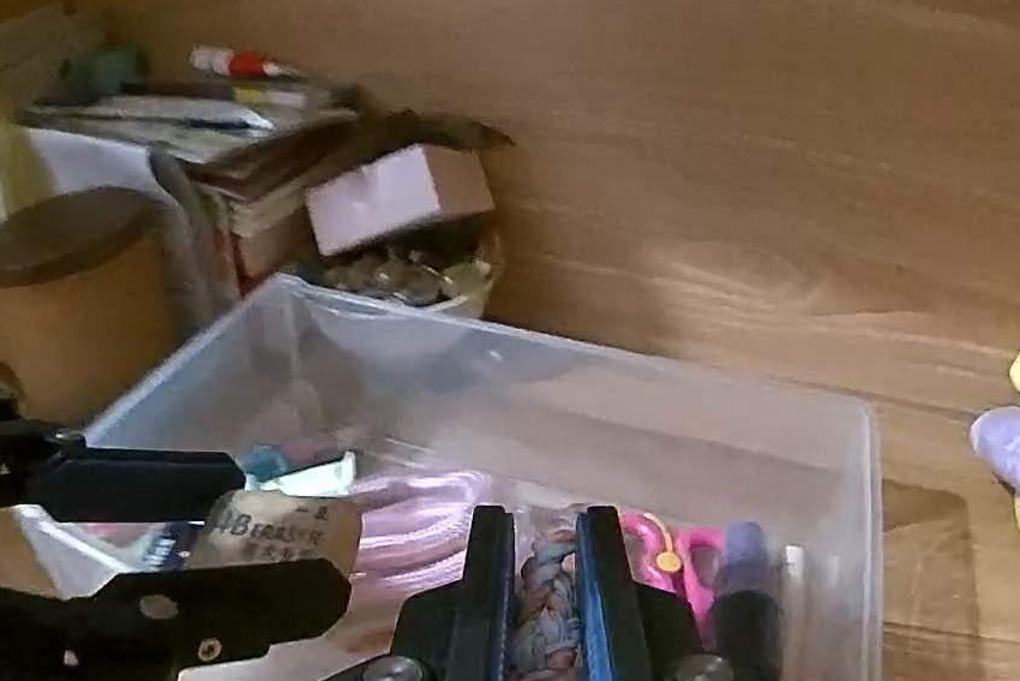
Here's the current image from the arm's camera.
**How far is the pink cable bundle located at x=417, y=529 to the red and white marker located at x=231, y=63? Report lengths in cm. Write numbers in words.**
thirty-two centimetres

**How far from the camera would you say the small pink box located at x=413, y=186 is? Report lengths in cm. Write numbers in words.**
thirty-four centimetres

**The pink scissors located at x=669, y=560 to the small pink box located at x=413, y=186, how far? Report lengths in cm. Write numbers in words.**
twenty centimetres

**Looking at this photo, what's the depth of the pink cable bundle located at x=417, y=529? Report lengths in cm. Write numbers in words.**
twenty-five centimetres

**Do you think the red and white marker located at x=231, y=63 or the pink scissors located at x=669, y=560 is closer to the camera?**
the pink scissors

